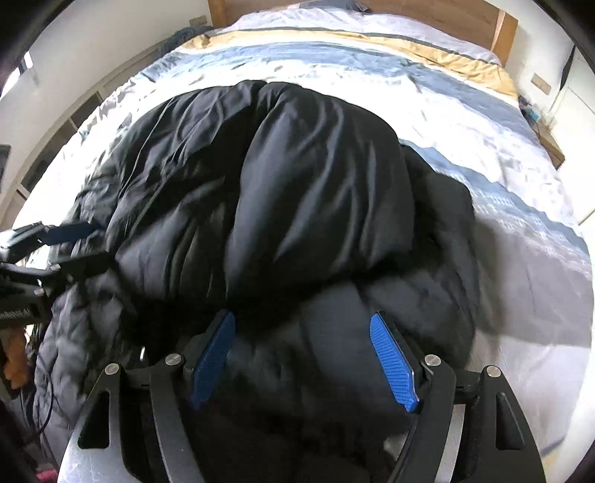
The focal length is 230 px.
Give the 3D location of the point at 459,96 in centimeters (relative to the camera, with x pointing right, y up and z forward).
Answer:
(45.0, 45.7, 42.3)

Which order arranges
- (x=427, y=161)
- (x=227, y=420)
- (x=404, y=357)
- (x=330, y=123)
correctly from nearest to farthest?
(x=404, y=357)
(x=227, y=420)
(x=330, y=123)
(x=427, y=161)

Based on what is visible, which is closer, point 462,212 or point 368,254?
point 368,254

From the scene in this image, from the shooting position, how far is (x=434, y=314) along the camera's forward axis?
125mm

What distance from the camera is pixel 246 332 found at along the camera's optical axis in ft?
0.437

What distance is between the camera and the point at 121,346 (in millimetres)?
109

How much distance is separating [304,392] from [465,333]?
4.64 inches

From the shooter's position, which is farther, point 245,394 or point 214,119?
point 214,119

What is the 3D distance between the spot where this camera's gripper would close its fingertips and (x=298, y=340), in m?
0.016

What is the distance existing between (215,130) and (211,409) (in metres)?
0.197

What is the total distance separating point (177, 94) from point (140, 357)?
0.665 meters

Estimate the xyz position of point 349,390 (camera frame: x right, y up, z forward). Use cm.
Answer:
(2.7, -8.1, 11.7)

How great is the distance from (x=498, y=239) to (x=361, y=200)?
24.3cm

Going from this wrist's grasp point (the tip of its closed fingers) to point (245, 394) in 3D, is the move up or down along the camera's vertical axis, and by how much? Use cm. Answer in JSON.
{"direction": "down", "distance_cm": 5.2}

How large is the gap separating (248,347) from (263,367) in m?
0.015

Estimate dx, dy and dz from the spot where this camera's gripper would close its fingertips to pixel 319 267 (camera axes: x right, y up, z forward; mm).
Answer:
(8, 29, 1)

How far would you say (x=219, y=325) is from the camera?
9.3 cm

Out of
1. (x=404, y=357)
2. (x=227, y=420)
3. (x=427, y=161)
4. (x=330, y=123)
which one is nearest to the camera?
(x=404, y=357)

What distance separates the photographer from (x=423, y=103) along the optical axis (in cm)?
37.2

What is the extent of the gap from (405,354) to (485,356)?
0.640 ft

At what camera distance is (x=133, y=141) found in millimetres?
189

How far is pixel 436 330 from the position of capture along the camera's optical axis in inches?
4.84

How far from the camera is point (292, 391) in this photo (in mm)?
120

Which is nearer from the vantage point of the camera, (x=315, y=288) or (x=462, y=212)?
(x=315, y=288)

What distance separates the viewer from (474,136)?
326 mm

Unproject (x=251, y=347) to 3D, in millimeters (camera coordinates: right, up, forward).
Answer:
(-31, -57, 130)

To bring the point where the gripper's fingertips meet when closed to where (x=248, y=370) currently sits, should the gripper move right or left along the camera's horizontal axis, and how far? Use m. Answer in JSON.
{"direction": "left", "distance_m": 0.034}
